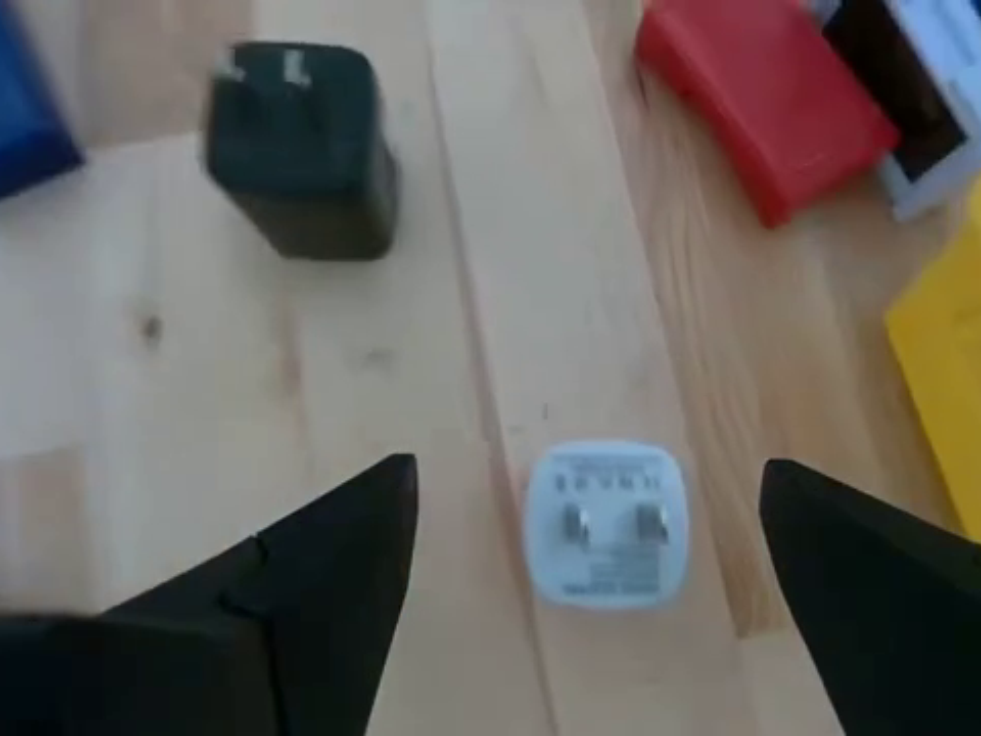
- In standard image coordinates, where y grows downward, which of the small pale pink plug adapter seen at (605, 524) or the black adapter seen at (301, 150) has the larger y value?
- the small pale pink plug adapter
- From the camera's view, would pushing the red block seen at (763, 103) on its right side make it slide toward the small pale pink plug adapter seen at (605, 524)?
- yes
- Want the black adapter seen at (301, 150) closer to the image centre? Push it from which side, left or right?
- left
- If we want the black adapter seen at (301, 150) and the small pale pink plug adapter seen at (605, 524) less likely to touch, which way should the black adapter seen at (301, 150) be nudged sideways in the picture, left or right?
- left
- If the image gets a direction arrow showing which way the red block seen at (763, 103) must move to reach the gripper, does it point left or right?
- left
